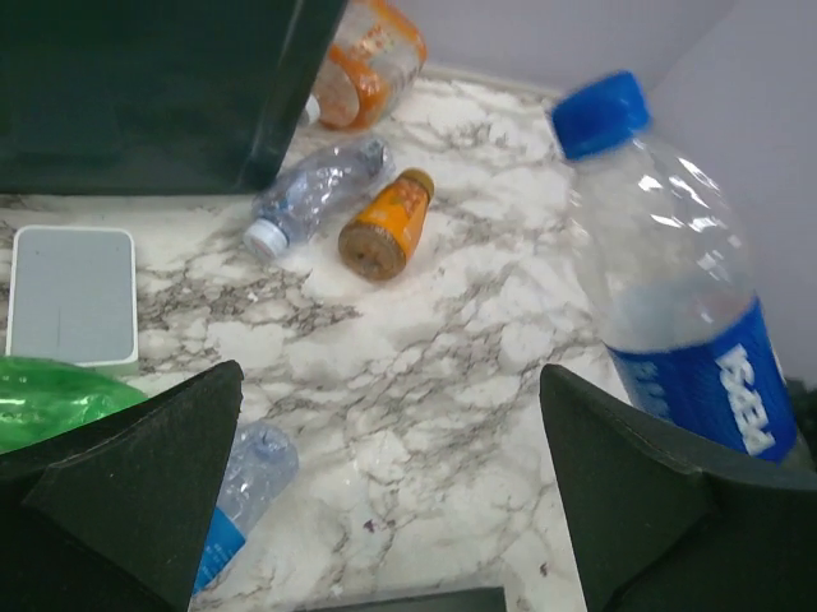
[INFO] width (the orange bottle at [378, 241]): 5.2 centimetres.
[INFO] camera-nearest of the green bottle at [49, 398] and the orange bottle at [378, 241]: The green bottle.
